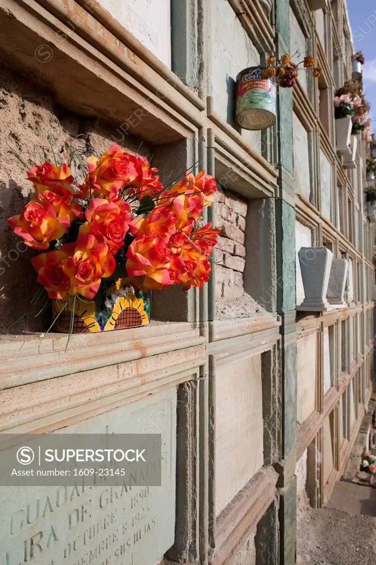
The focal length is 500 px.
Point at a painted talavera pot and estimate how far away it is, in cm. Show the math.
Location: (106, 315)
Opposite edges: (53, 319), (149, 304)
Span in pixels = sqrt((149 - 53)**2 + (319 - 304)**2) = 97 px
Physical span ~ 18.6 cm
Distance from the camera = focal length * physical span / span in pixels = 500 * 18.6 / 97 = 95.9 cm
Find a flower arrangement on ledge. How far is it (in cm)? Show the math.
Location: (115, 233)
Opposite edges: (25, 241), (218, 230)
Span in pixels = sqrt((218 - 25)**2 + (241 - 230)**2) = 193 px
Physical span ~ 34.5 cm
Distance from the camera = focal length * physical span / span in pixels = 500 * 34.5 / 193 = 89.4 cm
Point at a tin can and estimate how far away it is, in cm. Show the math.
Location: (255, 99)
Opposite edges: (253, 67), (257, 128)
Span in pixels = sqrt((257 - 253)**2 + (128 - 67)**2) = 61 px
Physical span ~ 18.4 cm
Distance from the camera = focal length * physical span / span in pixels = 500 * 18.4 / 61 = 150.8 cm
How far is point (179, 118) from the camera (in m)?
1.17
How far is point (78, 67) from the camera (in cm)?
94.0
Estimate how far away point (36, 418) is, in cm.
83.8
